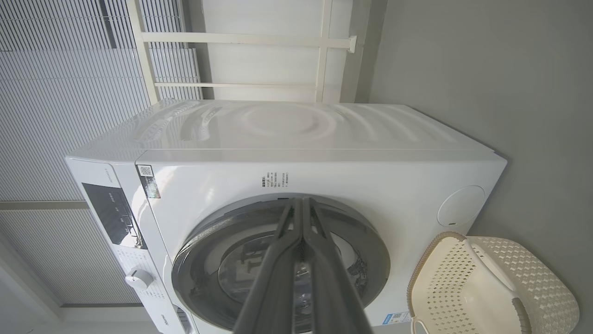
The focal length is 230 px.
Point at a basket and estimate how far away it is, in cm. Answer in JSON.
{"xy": [484, 290], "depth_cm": 49.2}
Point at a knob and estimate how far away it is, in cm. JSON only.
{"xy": [139, 277], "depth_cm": 50.2}
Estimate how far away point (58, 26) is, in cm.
108.8
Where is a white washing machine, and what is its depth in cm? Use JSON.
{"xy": [190, 176], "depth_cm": 38.0}
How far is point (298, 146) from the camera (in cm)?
44.4
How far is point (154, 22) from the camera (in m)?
1.069
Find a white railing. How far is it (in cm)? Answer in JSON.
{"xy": [145, 37], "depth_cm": 91.5}
